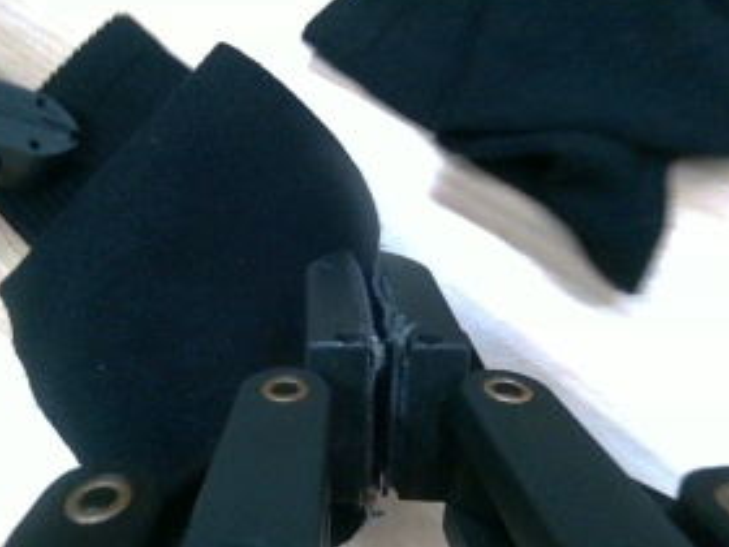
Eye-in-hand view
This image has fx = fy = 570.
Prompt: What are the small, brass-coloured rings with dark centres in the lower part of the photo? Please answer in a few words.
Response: Pivot joints on the gripper

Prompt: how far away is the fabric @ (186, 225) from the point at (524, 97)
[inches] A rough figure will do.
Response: 4 in

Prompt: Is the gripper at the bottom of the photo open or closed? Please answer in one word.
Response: Closed

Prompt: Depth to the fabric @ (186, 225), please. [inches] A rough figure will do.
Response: 6 in

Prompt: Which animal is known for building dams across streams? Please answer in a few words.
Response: The beaver

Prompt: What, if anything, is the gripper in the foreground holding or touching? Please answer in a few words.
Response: Dark fabric

